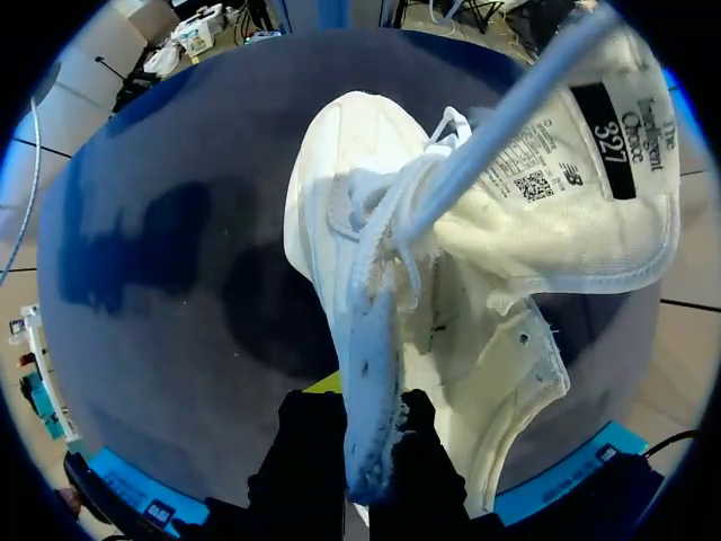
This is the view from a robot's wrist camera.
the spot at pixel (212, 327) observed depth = 17.5 cm
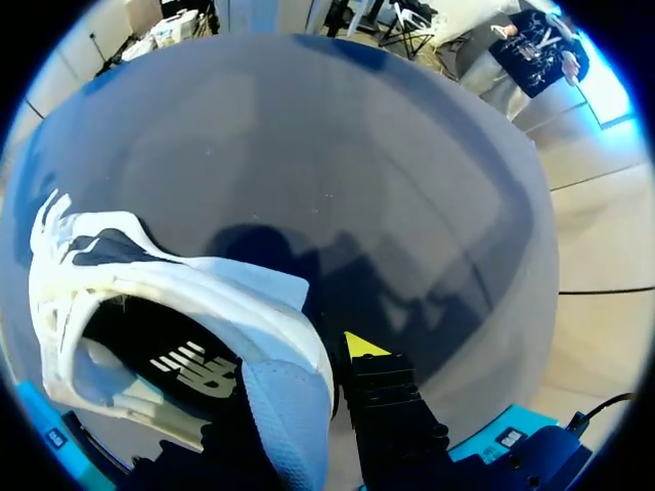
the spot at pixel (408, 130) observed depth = 20.9 cm
